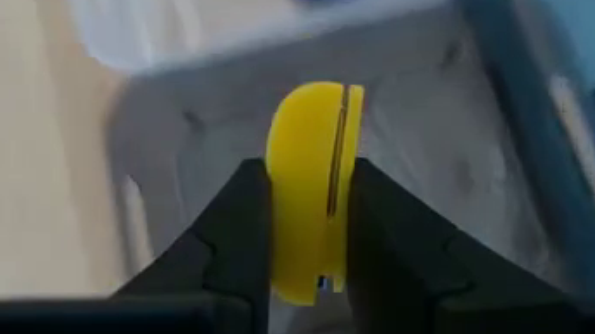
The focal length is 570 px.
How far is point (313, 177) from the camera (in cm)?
10.1
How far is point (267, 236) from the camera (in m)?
0.077
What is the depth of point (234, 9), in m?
0.331
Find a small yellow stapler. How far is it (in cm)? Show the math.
Position in the image: (312, 182)
Edges: (296, 305), (319, 81)
Span in pixels = √((319 - 296)² + (305 - 81)²) = 225 px
Physical span ≈ 4.1 cm
Distance from the camera = focal length × physical span / span in pixels = 570 × 4.1 / 225 = 10.4 cm
